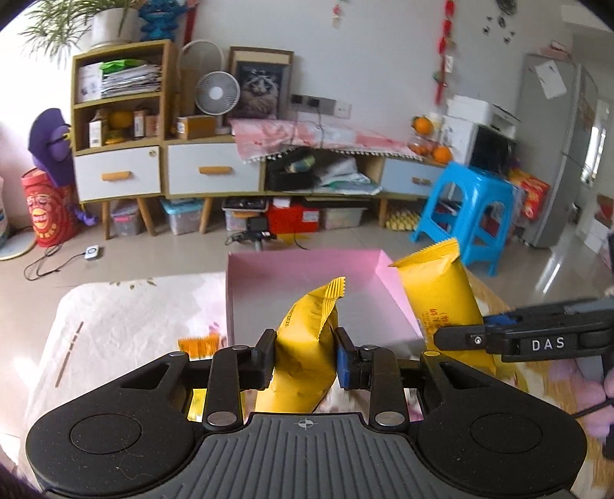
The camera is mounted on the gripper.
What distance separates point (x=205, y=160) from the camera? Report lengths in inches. 38.9
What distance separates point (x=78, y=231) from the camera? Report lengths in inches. 40.6
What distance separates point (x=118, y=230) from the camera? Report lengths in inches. 41.5
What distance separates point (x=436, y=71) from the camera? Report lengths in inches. 49.8
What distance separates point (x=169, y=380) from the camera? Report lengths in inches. 2.9
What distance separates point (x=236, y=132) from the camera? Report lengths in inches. 39.1
